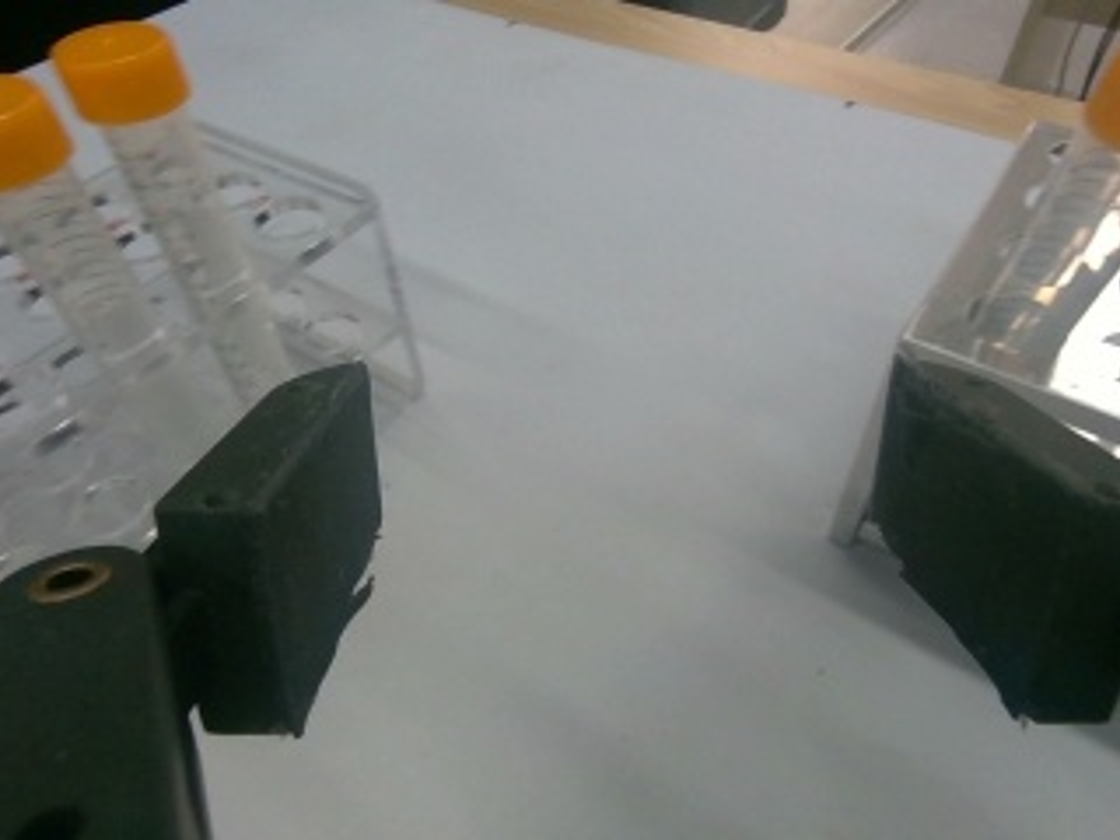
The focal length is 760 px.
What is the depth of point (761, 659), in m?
0.18
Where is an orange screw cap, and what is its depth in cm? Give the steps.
Pixel: (117, 61)
Edges: (71, 90), (177, 54)
Size in pixels = √((177 − 71)² + (90 − 54)²) = 112 px
True size ≈ 1.9 cm
Distance from the camera = focal length × true size ÷ size in pixels = 760 × 1.9 ÷ 112 = 12.9 cm
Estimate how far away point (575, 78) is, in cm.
38.7
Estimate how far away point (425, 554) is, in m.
0.20
